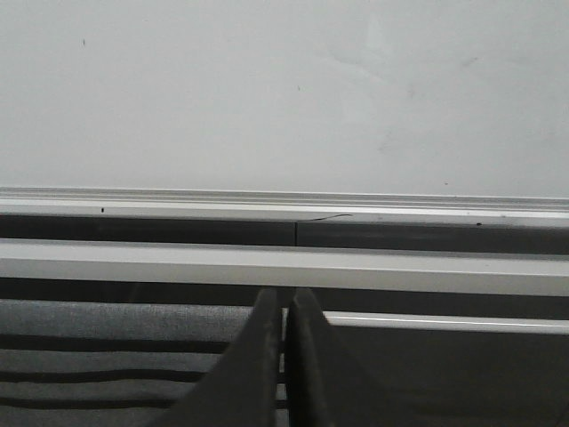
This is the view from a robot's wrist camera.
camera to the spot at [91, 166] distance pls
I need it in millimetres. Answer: Seen from the camera, the spot at [91, 166] lies at a depth of 235 millimetres.
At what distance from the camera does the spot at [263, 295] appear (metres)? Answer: The camera is separated from the spot at [263, 295] by 0.105 metres.
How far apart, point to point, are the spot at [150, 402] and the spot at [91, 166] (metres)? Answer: Going straight from the spot at [150, 402] to the spot at [91, 166] covers 0.215 metres.
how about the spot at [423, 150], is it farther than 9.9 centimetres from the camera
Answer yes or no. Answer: Yes.
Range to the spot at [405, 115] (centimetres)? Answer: The distance from the camera to the spot at [405, 115] is 20.9 centimetres.
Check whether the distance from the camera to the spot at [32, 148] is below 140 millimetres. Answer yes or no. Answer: No.
